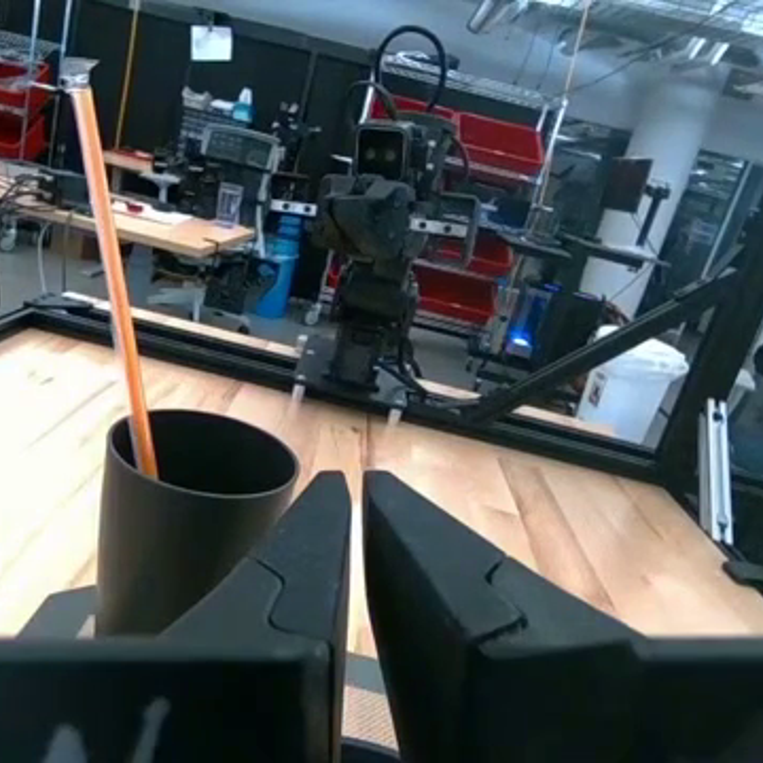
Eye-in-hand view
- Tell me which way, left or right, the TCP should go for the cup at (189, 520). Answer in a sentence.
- I'd say left.
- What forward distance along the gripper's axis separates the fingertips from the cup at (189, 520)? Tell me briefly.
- About 0.112 meters.
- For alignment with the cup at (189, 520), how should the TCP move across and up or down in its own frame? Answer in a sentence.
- It's 0.047 meters to the left and 0.069 meters down in the gripper's frame.
